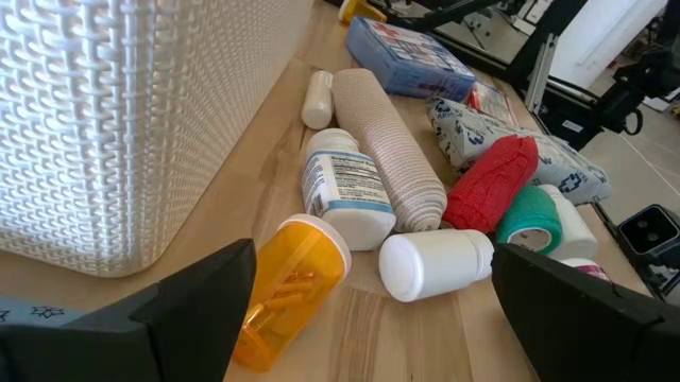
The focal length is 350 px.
If something struck the teal roll @ (529,227) on its left as seen in the photo, would the teal roll @ (529,227) move toward the edge or the middle of the frame?
a. the edge
b. the middle
a. the edge
If a robot wrongly reported which side of the small white pill bottle @ (343,189) the teal roll @ (529,227) is on, what did it report, left or right?
a. left
b. right
a. left
